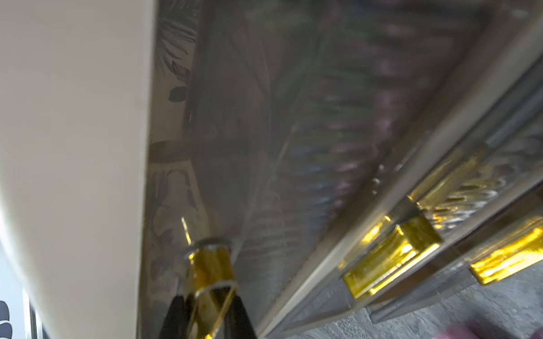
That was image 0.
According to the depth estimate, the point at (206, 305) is 9 centimeters from the camera.
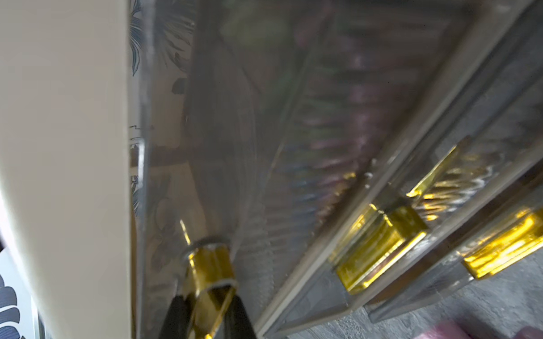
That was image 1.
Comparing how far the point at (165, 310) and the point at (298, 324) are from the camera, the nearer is the point at (165, 310).
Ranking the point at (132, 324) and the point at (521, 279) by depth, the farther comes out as the point at (521, 279).
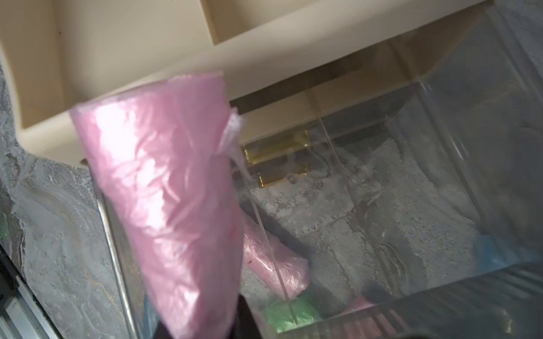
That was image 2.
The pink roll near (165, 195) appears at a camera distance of 7 centimeters.
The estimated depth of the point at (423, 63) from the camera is 18 centimeters.
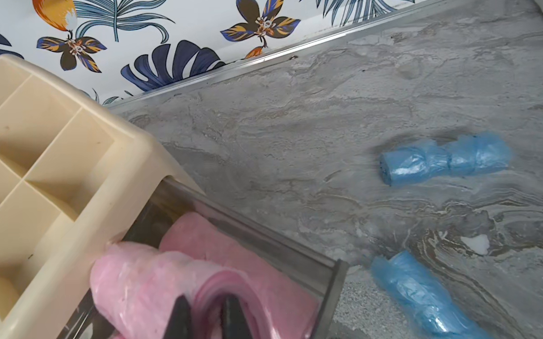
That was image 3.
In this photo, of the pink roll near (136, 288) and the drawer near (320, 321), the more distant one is the drawer.
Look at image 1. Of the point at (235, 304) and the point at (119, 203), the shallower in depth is the point at (119, 203).
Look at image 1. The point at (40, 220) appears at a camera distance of 5 centimeters.
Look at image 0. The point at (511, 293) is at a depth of 23 centimeters.
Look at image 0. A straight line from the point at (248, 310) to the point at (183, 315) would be 6 centimeters long.
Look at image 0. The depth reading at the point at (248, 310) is 14 centimeters.
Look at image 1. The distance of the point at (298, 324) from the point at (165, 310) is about 9 centimeters.
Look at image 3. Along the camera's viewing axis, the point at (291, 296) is 17 centimeters out.
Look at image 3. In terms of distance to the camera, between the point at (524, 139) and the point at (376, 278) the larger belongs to the point at (524, 139).
